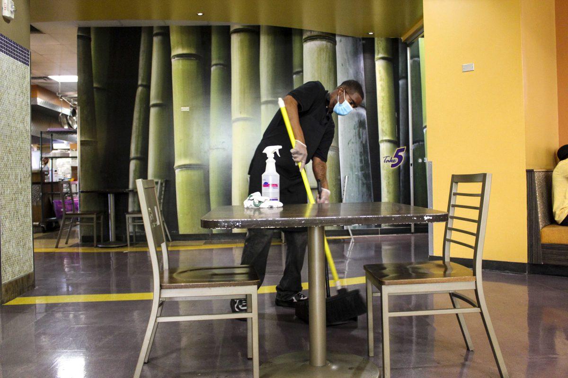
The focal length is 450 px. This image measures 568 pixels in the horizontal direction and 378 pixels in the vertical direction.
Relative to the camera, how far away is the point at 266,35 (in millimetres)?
6305

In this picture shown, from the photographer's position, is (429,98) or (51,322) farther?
(429,98)

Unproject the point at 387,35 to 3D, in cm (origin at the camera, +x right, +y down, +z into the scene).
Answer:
(150, -222, 647)

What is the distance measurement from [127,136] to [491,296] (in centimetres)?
510

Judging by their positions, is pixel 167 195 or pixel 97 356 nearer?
pixel 97 356

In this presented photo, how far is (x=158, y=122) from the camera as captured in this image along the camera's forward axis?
6344 millimetres

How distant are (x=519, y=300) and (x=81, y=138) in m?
5.67

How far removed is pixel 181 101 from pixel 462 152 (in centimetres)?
387

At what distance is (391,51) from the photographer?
6605 millimetres

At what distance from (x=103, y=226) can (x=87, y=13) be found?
2.82 meters

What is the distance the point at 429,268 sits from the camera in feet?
6.25

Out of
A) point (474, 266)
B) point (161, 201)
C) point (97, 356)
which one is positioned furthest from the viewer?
point (161, 201)

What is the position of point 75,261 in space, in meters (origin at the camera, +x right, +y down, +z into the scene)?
(-2.30, 0.80, 4.95)

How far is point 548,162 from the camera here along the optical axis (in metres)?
4.23

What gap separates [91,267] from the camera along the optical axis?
15.0ft

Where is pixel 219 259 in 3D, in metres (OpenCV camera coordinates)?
(-0.69, 0.76, 4.85)

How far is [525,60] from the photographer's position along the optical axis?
13.0 ft

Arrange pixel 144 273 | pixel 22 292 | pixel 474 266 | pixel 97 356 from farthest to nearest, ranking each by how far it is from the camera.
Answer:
pixel 144 273
pixel 22 292
pixel 97 356
pixel 474 266

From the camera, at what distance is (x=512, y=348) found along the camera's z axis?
2.15 metres

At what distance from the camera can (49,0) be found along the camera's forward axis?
509 centimetres

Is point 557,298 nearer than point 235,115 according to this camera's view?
Yes

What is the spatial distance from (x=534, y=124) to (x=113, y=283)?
393 cm

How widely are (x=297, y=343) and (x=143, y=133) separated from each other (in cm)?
483
